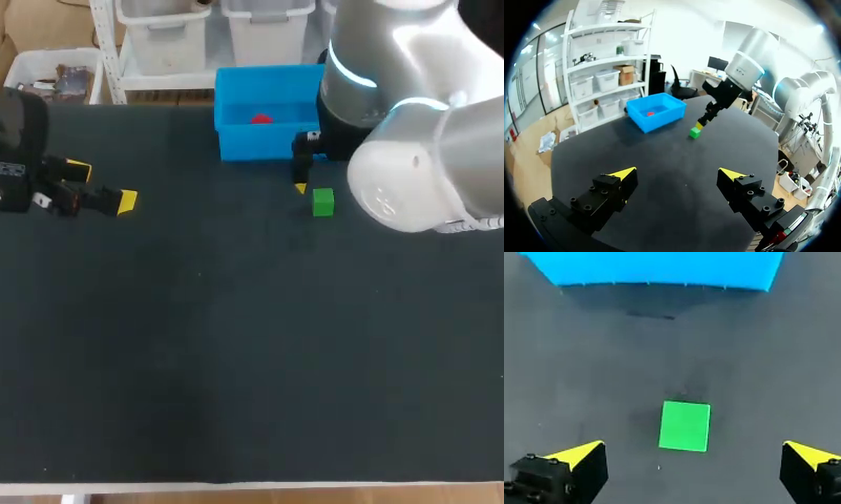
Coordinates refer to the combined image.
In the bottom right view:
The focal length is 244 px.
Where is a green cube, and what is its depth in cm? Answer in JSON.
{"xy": [685, 426], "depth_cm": 14.0}
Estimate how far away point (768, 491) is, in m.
0.151
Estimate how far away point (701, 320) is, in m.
0.191
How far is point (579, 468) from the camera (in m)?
0.074
